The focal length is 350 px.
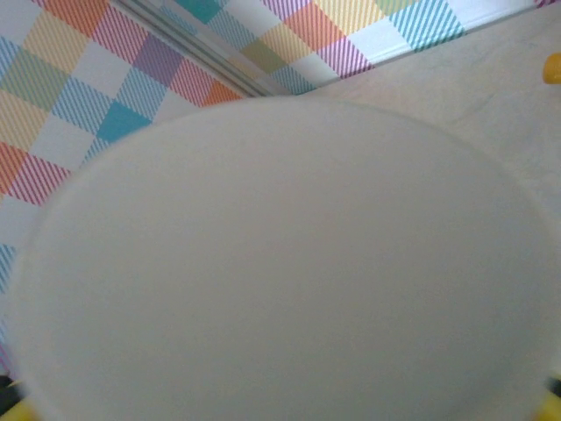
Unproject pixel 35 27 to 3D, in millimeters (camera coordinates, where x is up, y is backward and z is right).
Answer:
(346, -642, -453)

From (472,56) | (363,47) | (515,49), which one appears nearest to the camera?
(515,49)

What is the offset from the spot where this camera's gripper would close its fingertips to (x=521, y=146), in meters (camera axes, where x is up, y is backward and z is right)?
(0.106, -0.279, 0.266)

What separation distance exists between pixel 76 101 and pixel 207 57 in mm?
303

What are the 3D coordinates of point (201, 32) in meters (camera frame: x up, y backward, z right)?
(0.396, -0.759, -0.167)

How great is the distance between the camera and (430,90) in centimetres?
50.7

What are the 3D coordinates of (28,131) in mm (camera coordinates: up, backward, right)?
(153, -647, -471)

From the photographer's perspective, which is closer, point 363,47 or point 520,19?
point 520,19

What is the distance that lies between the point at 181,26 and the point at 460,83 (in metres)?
0.597

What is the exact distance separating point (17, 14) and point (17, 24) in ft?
0.056

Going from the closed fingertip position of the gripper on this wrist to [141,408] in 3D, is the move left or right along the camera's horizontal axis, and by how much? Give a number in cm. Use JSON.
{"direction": "left", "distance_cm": 2.4}

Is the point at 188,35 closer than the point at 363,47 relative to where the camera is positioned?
No

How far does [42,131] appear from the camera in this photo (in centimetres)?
66.0

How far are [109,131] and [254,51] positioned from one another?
356 mm

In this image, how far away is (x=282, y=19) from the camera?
62.6 centimetres

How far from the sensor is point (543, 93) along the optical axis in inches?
14.86

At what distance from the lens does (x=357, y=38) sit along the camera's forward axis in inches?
23.56

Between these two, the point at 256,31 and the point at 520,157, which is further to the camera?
the point at 256,31

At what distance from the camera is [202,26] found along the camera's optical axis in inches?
29.06

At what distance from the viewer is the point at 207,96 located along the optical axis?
84.0cm

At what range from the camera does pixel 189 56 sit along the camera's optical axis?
2.642 ft

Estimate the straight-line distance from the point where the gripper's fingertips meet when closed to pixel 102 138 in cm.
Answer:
74.8

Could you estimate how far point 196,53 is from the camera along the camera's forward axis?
800 millimetres

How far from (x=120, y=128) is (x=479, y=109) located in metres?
0.667

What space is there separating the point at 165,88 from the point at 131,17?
0.505 feet

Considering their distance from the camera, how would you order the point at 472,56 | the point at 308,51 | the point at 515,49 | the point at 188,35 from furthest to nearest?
the point at 188,35
the point at 308,51
the point at 472,56
the point at 515,49
